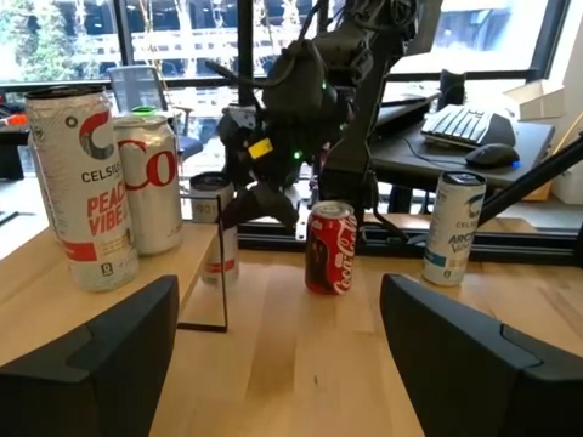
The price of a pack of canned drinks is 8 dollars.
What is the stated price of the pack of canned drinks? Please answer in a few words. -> 8 dollars
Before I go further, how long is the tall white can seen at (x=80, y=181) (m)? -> 0.16 m
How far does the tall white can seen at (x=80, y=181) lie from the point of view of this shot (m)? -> 0.28 m
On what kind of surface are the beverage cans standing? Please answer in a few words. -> A light wooden tabletop
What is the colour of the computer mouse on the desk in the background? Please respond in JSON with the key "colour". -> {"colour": "black"}
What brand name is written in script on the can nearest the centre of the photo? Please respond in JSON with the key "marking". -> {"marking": "Coca-Cola"}
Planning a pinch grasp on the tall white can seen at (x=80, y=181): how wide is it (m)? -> 0.06 m
